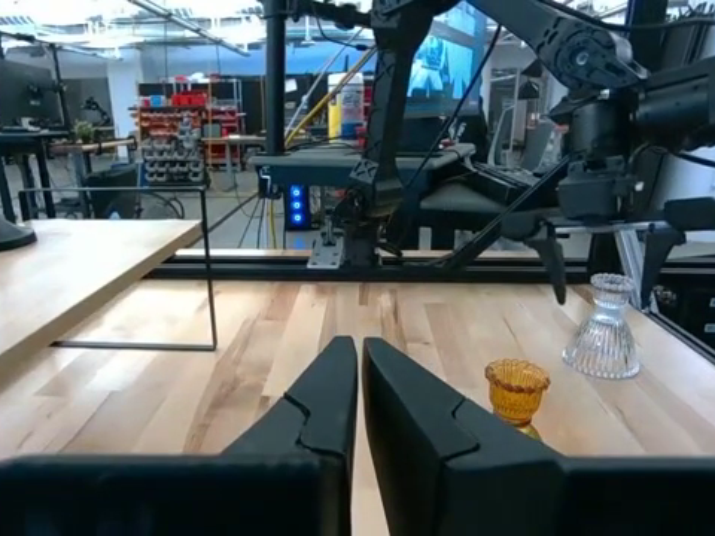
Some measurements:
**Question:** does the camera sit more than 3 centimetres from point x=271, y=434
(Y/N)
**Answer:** Y

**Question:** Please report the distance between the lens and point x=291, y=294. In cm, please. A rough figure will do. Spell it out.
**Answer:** sixty-eight centimetres

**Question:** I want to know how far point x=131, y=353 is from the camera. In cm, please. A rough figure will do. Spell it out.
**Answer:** fifty-one centimetres

